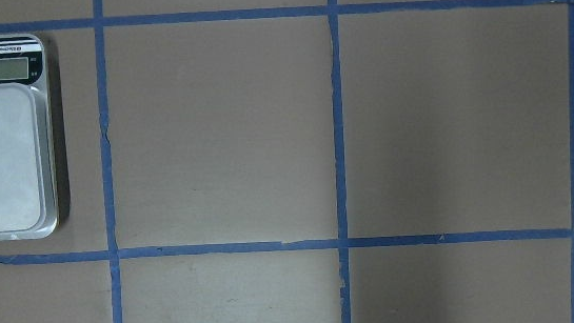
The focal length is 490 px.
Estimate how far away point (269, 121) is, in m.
0.503
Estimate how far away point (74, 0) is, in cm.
50.0
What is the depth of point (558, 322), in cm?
50.8
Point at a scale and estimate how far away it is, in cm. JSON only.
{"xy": [17, 203], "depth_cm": 47.4}
